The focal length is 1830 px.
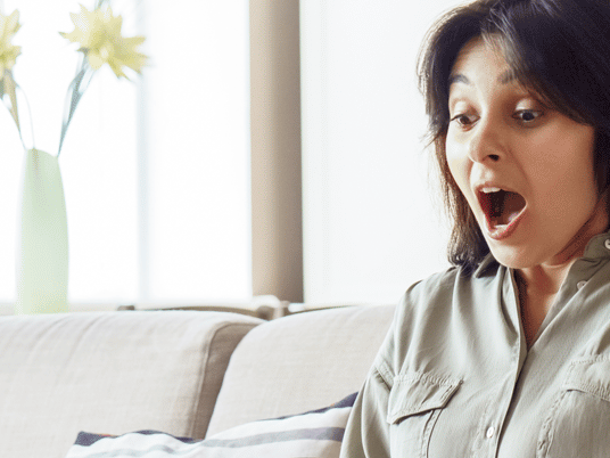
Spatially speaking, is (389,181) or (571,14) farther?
(389,181)

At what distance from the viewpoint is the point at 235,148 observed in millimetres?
5724

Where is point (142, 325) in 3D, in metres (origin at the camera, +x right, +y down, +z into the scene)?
(-0.20, 0.12, 2.27)

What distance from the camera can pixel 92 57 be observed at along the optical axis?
3.12 m

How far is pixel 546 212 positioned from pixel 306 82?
4.35m

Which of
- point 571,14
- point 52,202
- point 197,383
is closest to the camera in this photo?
point 571,14

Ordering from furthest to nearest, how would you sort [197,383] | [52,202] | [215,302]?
1. [215,302]
2. [52,202]
3. [197,383]

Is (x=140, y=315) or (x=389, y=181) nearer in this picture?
(x=140, y=315)

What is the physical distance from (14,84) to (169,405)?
1.09m

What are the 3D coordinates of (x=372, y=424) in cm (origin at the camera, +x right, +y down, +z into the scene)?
(6, 17, 159)

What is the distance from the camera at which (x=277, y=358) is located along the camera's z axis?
2.07m

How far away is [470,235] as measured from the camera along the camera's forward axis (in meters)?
1.58

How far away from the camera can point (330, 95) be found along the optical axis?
5720 millimetres

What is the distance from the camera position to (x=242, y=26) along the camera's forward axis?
5.72 m

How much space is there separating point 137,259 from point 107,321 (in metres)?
3.55

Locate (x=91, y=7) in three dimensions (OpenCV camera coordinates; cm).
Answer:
(-66, -69, 568)

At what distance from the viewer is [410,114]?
5533 mm

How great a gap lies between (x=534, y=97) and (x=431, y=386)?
0.25 meters

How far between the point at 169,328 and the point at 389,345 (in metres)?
0.68

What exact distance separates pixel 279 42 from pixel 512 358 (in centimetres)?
443

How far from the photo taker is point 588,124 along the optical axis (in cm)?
144

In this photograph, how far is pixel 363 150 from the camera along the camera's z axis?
5.63 m
